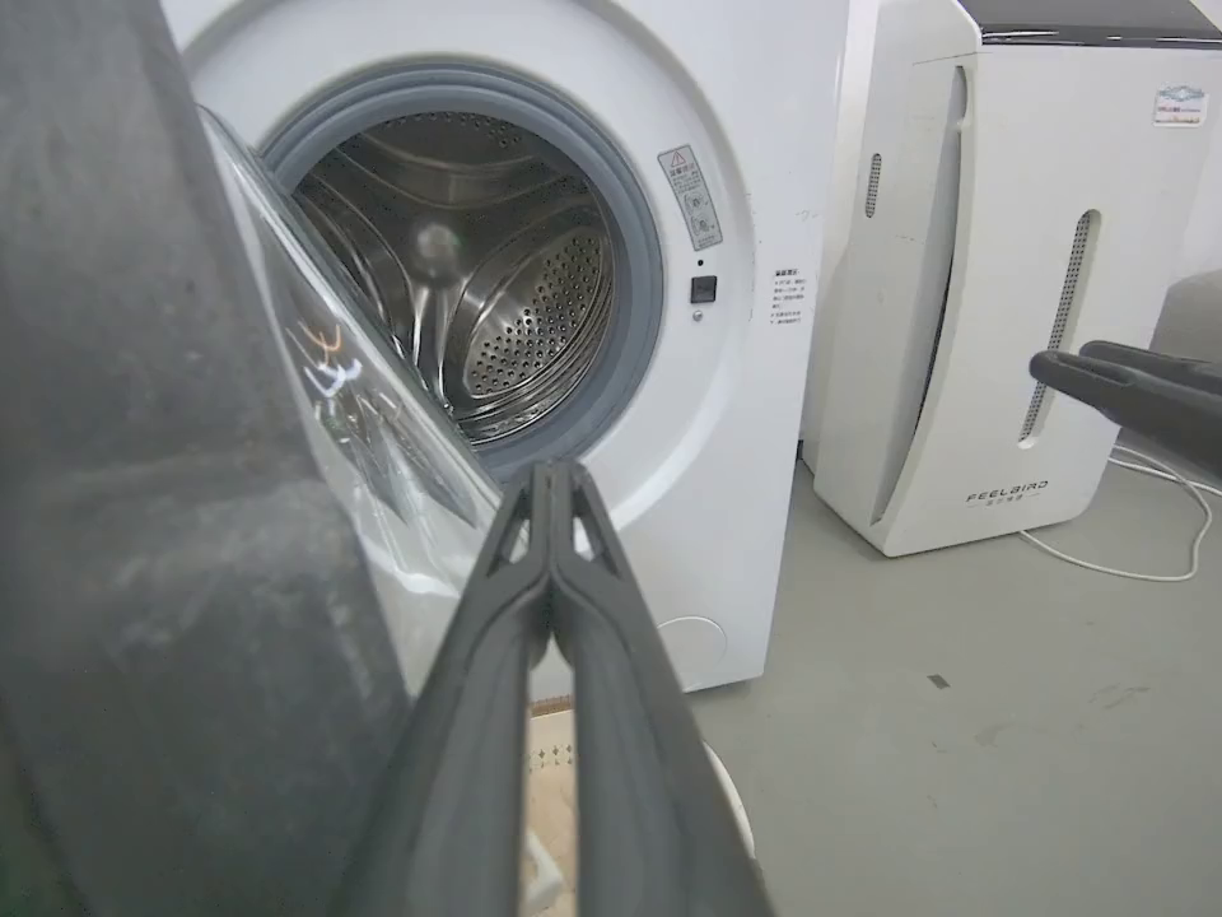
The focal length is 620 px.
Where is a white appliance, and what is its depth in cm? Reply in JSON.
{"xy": [1003, 254], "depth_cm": 71.1}
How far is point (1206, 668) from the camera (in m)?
0.710
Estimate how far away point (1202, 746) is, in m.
0.618
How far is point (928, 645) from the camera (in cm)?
78.2
